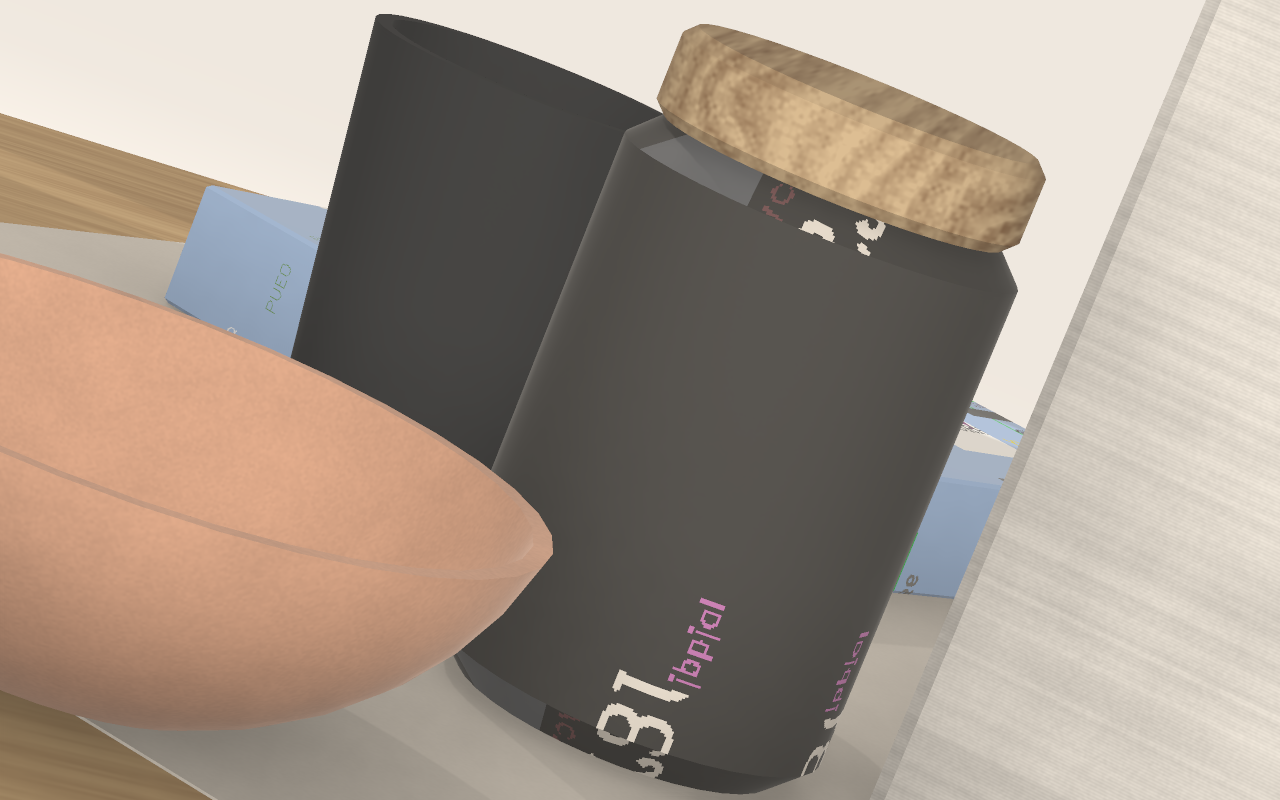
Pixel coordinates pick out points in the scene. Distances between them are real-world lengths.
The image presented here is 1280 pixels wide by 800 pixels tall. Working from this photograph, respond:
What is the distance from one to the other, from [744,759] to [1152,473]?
0.264ft

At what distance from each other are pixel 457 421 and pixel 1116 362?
0.13 metres

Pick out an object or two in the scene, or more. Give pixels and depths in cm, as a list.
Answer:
- cup (455, 224): 69.5 cm

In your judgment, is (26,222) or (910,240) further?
(26,222)

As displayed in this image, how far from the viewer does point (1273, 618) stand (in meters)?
0.63

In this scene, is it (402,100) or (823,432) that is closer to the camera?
(823,432)

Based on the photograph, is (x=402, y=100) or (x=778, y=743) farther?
(x=402, y=100)

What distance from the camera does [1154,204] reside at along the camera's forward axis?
0.63 metres

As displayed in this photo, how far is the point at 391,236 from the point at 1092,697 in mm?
152

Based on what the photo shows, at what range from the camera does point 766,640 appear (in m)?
0.61

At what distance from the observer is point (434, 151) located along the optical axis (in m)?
0.69

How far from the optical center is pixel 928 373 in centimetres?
61.1

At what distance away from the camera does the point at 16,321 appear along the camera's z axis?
0.61 metres

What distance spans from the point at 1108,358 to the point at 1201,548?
0.111 ft

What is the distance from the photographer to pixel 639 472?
0.61 m

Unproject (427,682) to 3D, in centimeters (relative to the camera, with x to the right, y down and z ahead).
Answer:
(-3.3, 4.4, 62.4)

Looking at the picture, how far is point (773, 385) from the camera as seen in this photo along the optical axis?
0.60 meters

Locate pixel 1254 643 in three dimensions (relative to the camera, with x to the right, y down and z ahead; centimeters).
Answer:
(9.7, 3.9, 63.0)
